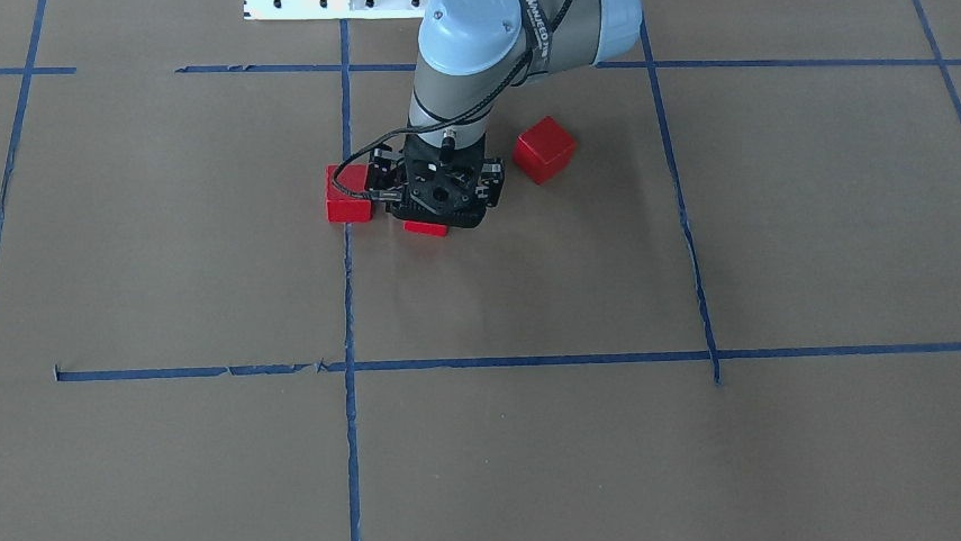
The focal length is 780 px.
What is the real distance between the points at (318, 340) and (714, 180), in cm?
52.2
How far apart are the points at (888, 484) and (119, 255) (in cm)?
86.3
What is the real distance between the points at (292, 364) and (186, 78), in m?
0.40
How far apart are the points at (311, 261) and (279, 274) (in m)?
0.04
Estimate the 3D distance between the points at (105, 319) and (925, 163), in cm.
100.5
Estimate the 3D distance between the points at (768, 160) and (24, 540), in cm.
93.9
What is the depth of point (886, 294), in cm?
89.4
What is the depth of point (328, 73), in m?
0.99
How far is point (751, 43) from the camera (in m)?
1.04
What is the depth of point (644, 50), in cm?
102.5
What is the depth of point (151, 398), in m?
0.81
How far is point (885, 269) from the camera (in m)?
0.91
